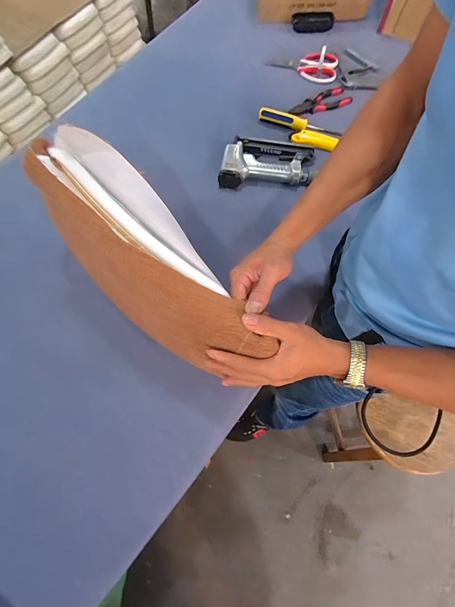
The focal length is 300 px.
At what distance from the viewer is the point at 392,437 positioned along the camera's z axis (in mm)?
731

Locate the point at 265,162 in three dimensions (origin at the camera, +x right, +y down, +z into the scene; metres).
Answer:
(0.086, -0.313, 0.663)

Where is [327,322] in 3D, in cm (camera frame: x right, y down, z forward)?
(19.8, 3.8, 59.1)

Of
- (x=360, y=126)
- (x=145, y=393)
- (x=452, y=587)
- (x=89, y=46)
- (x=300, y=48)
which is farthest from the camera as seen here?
(x=89, y=46)

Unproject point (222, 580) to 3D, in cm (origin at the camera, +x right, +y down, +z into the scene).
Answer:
(-1.5, 92.7, 99.8)

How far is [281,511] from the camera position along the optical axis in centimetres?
107.4

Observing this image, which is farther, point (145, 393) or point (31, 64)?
point (31, 64)

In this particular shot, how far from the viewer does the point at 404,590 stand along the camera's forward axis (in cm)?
98.7

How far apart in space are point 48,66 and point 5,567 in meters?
1.679

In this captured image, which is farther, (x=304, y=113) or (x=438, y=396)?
(x=304, y=113)

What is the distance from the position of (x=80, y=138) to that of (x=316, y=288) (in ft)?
1.494

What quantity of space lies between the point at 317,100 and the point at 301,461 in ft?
3.818

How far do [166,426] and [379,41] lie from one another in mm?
1097

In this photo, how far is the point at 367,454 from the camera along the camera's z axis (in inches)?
33.14

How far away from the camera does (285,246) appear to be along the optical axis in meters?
0.385

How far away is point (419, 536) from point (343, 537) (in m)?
0.274

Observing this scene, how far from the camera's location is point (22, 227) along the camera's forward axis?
0.634 m

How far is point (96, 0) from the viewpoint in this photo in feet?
4.205

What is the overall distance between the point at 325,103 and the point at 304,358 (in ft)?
2.228

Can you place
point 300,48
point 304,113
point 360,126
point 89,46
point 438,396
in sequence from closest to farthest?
point 438,396, point 360,126, point 304,113, point 300,48, point 89,46

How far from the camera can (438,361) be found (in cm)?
31.2

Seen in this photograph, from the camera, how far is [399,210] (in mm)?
298

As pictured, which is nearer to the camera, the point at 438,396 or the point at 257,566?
the point at 438,396
